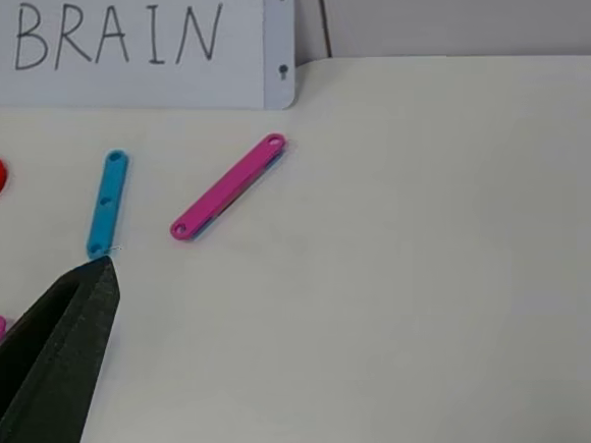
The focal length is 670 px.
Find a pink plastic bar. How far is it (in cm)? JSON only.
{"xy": [250, 166], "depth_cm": 55.1}
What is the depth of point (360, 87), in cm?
60.1
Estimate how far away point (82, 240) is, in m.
0.551
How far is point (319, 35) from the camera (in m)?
0.614
